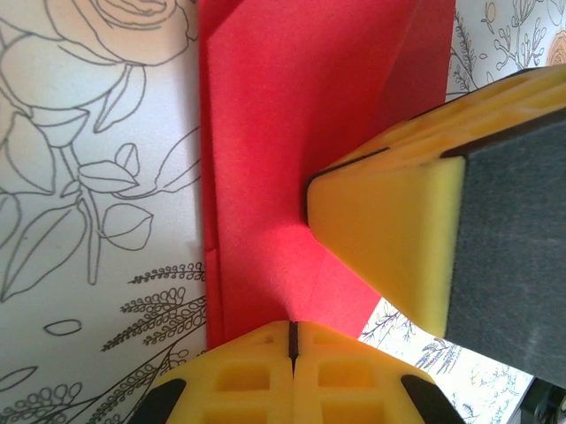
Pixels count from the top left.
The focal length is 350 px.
<question>Which is nearer to us in this shot, the spot at 418,75 or the spot at 128,108?</question>
<answer>the spot at 128,108</answer>
<question>Find the depth of the spot at 260,83.</question>
<answer>7.4 cm</answer>
<question>Measured from the camera, is the spot at 459,127 farther than the spot at 386,56? Reply YES or NO.</question>
<answer>NO</answer>
<question>Find the depth of the spot at 183,403.</question>
<answer>5.6 cm</answer>
<question>What's the distance to the spot at 279,312 from the camera position?</question>
<answer>9.0 cm</answer>
<question>I want to know how far the spot at 459,127 is from the spot at 128,108.</question>
<answer>6.3 cm</answer>
